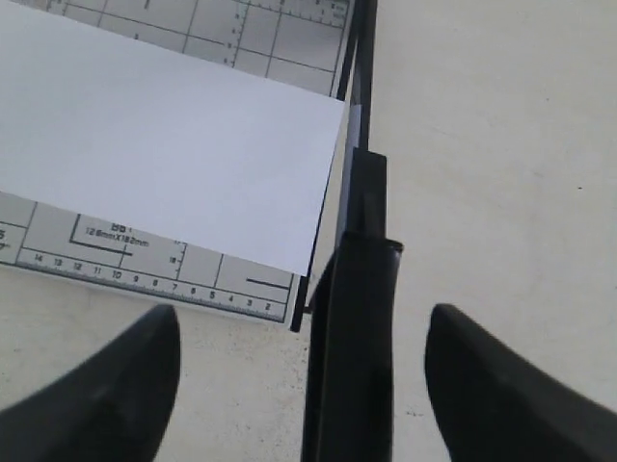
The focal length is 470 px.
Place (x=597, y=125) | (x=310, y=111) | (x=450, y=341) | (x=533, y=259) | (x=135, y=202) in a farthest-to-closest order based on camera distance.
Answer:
(x=597, y=125)
(x=533, y=259)
(x=310, y=111)
(x=135, y=202)
(x=450, y=341)

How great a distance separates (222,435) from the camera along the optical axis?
0.894 ft

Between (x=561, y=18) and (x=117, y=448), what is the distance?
0.40m

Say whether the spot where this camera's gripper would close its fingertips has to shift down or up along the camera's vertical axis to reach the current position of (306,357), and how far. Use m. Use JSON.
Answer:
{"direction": "down", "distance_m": 0.057}

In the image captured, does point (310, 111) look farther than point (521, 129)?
No

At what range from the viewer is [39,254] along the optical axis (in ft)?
0.81

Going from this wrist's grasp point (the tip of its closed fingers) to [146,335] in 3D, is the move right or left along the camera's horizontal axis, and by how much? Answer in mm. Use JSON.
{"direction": "left", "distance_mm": 32}

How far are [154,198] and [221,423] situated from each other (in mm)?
134

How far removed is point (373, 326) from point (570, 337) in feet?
0.78

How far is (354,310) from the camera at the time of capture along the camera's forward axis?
0.13 metres

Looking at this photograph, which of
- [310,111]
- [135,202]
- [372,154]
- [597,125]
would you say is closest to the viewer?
[372,154]

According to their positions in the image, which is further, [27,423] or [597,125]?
[597,125]

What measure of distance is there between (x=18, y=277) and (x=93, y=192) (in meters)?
0.08

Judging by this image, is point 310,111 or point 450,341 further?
point 310,111

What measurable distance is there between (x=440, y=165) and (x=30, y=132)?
248 millimetres

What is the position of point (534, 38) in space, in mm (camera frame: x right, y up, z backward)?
(166, 126, -351)

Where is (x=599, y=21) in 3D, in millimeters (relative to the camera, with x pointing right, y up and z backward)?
(220, 142, -360)

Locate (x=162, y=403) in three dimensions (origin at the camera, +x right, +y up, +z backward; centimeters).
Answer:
(-3.1, -4.1, -10.1)

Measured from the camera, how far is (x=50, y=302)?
0.28 meters

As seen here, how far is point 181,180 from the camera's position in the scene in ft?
0.86

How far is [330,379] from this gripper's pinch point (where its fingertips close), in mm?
12

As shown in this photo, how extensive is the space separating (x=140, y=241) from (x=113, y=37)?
0.392 ft

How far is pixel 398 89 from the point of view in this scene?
33.1cm

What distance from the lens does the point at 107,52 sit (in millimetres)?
272

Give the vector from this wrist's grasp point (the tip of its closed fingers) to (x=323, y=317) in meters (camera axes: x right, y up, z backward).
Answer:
(0.005, 0.002, -0.013)

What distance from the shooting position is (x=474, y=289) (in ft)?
1.00

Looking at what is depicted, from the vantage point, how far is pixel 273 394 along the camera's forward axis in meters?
0.28
